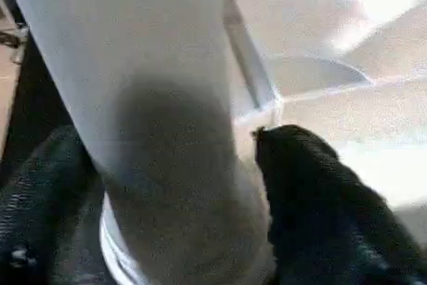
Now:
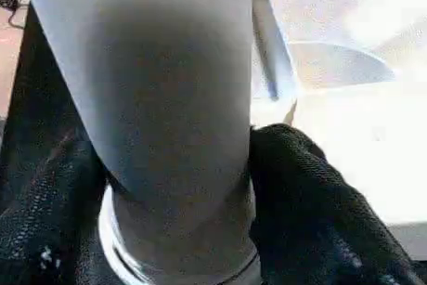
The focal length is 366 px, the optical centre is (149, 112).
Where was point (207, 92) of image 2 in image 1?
moved
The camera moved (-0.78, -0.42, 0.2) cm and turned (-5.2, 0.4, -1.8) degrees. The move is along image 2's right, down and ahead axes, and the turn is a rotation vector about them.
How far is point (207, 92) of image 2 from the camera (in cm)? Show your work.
Match in image 1: it moved, so can't triangulate
Depth by eye ≈ 7.2 cm
